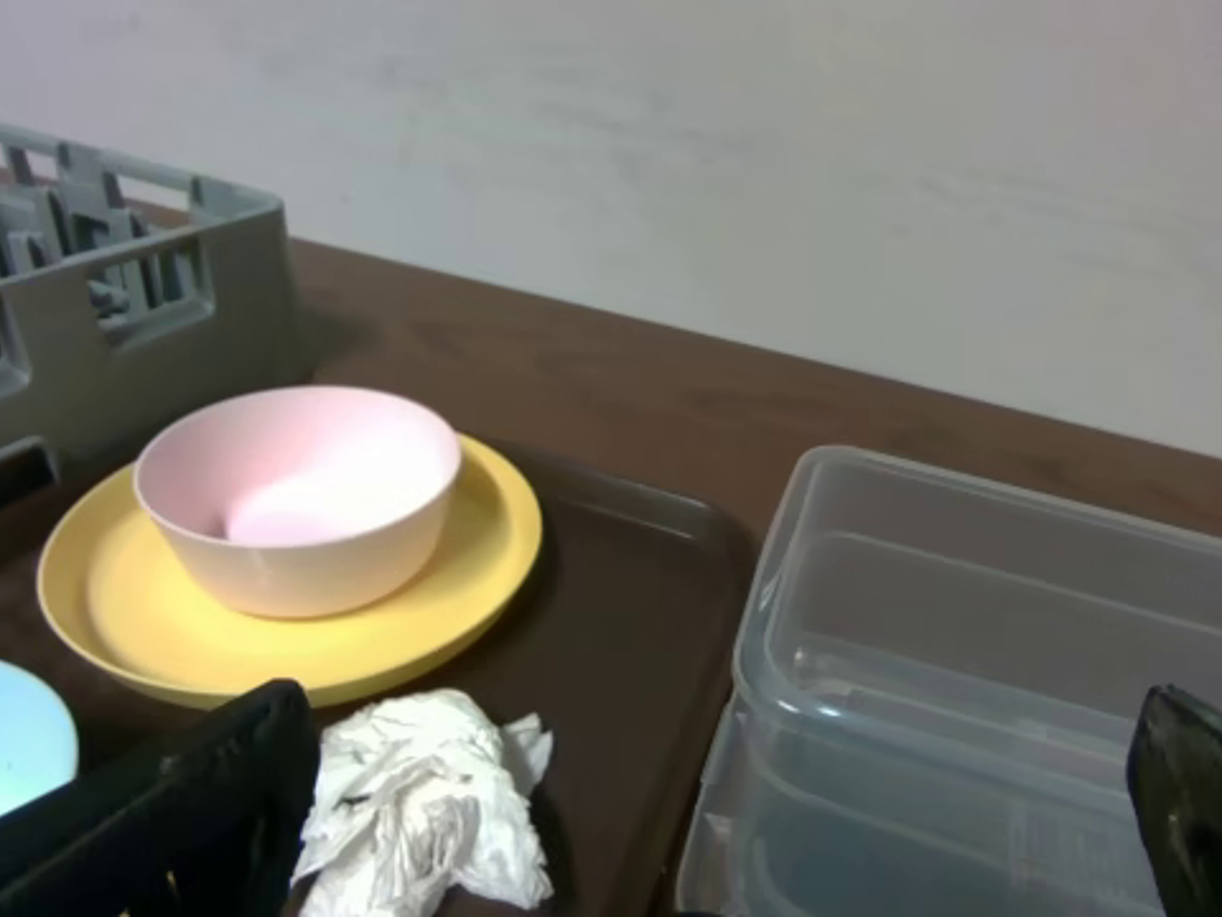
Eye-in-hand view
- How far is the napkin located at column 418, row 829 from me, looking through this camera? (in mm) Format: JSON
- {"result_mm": 226}
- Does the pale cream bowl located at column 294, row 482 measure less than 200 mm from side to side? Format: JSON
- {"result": true}
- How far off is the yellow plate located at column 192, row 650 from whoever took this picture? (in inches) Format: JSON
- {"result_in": 11.6}
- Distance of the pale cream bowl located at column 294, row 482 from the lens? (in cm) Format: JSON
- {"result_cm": 36.4}
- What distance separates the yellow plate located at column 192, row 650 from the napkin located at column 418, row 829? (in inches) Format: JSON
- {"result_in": 5.1}
